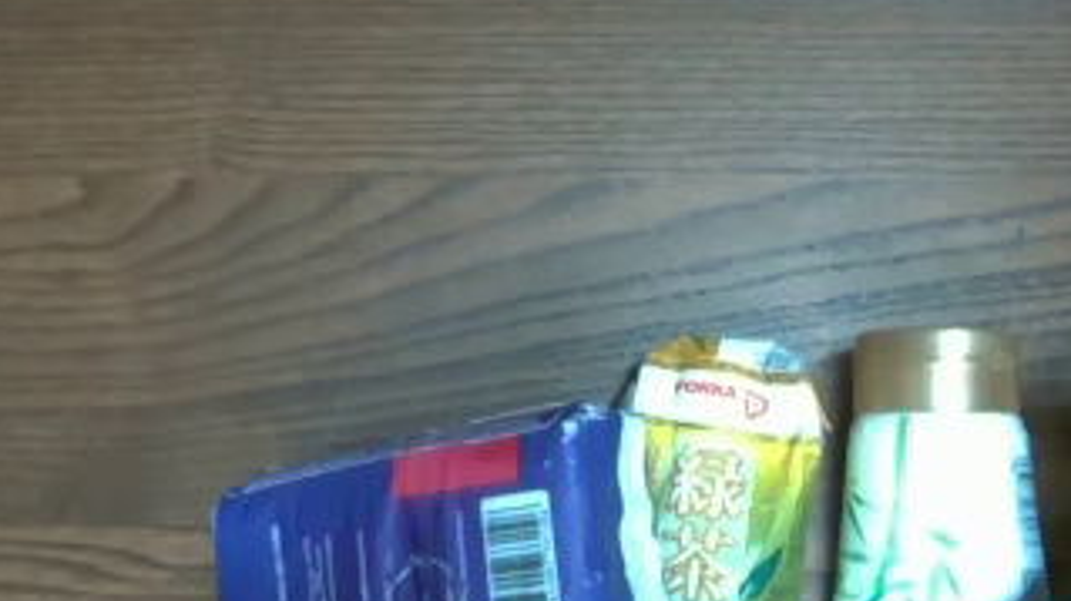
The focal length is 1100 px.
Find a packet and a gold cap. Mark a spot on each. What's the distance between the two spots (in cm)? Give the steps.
Packet: pixel (723, 401), depth ~ 32.6 cm
Gold cap: pixel (931, 371), depth ~ 31.8 cm
Difference in the image plane ~ 6.0 cm
Depth difference = 32.6 - 31.8 = 0.8 cm
Distance = sqrt(difference in the image plane**2 + depth difference**2) = sqrt(6.0**2 + 0.8**2) = 6.1 cm
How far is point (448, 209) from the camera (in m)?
0.379
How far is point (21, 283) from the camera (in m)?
0.384
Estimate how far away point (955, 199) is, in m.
0.370
